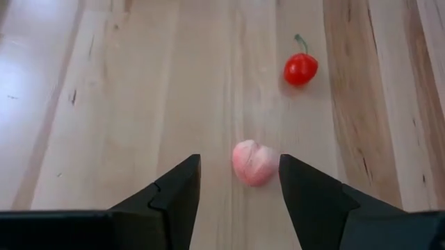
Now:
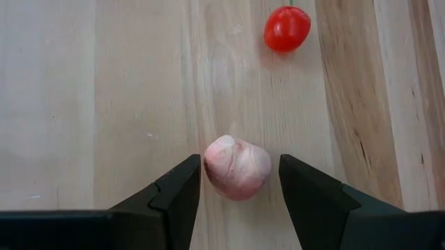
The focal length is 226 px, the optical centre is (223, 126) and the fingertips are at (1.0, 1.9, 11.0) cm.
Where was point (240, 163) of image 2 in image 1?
[257, 155]
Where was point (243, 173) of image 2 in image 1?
[258, 163]
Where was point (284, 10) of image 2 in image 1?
[298, 56]
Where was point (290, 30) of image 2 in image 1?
[302, 69]
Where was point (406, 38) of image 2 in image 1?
[407, 78]
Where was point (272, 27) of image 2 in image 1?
[288, 67]
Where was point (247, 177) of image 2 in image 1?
[261, 165]
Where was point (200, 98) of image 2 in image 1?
[234, 115]
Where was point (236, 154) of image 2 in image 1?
[254, 149]
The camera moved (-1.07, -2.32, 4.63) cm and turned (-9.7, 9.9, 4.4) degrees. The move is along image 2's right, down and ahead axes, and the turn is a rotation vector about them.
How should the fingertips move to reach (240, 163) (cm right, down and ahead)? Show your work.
Match in image 1: (257, 155)
Lens distortion: small
Corrected for the turn = (257, 155) rotated by (9.7, -9.9, -4.4) degrees = (218, 115)
Disparity in y = 115 − 163 = -48 px
Pixels from centre = 115 − 126 = -11 px
Depth = (focal length × move down − pixels from centre × move ahead) / disparity = (226 × (-2.32) − (-11) × 4.63) / (-48) = (-524.32 − (-50.93)) / (-48) = -473.39 / (-48) = 9.9 cm
Right of the camera = (x − centre x) × depth / focal length = (240 − 223) × 9.9 / 226 = 0.7 cm
Down from the camera = (y − centre y) × depth / focal length = (163 − 126) × 9.9 / 226 = 1.6 cm
From the fingertips = (right, down, depth) − fingertips = (0.7, 1.6, 9.9) − (1.0, 1.9, 11.0) = (-0.3, -0.3, -1.1) cm
Between the fingers? yes
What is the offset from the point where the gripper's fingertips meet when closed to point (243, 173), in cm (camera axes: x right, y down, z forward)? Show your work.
Match in image 1: (258, 163)
Lens distortion: small
Corrected for the turn = (258, 163) rotated by (9.7, -9.9, -4.4) degrees = (220, 123)
Disparity in y = 123 − 173 = -50 px
Pixels from centre = 123 − 126 = -3 px
Depth = (focal length × move down − pixels from centre × move ahead) / disparity = (226 × (-2.32) − (-3) × 4.63) / (-50) = (-524.32 − (-13.89)) / (-50) = -510.43 / (-50) = 10.2 cm
Right of the camera = (x − centre x) × depth / focal length = (243 − 223) × 10.2 / 226 = 0.9 cm
Down from the camera = (y − centre y) × depth / focal length = (173 − 126) × 10.2 / 226 = 2.1 cm
From the fingertips = (right, down, depth) − fingertips = (0.9, 2.1, 10.2) − (1.0, 1.9, 11.0) = (-0.1, 0.2, -0.8) cm
Between the fingers? yes
